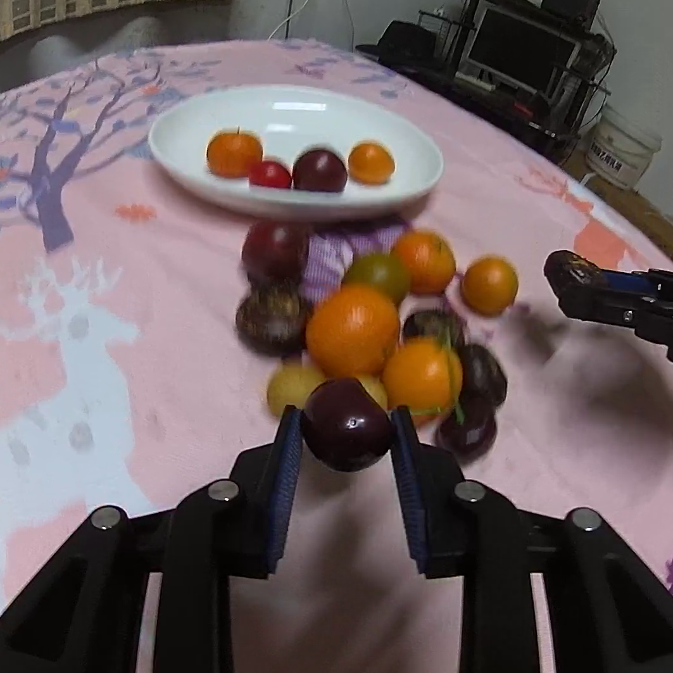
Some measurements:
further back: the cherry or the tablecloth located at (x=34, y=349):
tablecloth
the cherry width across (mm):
29
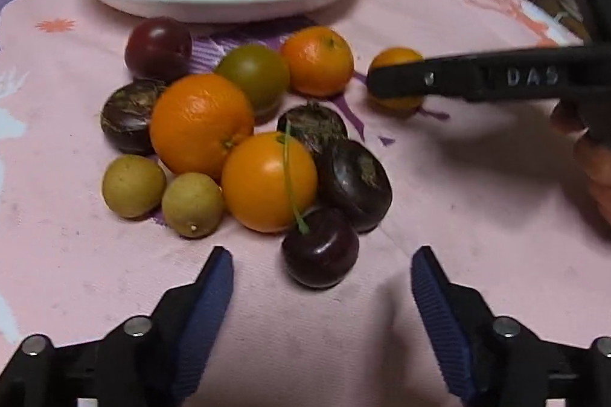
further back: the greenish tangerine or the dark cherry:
greenish tangerine
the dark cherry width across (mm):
29
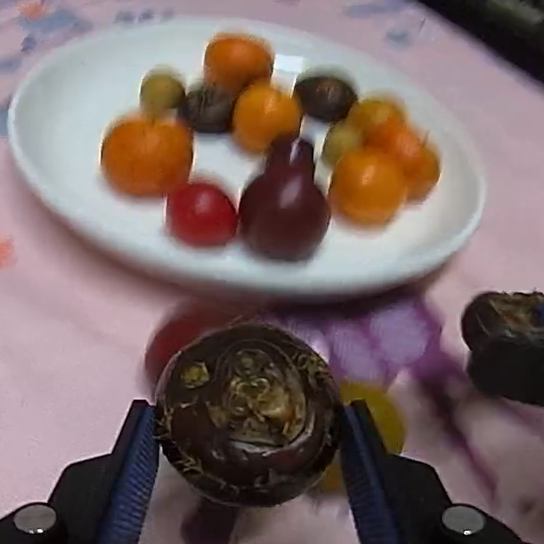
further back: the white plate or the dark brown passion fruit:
white plate
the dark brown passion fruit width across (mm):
40
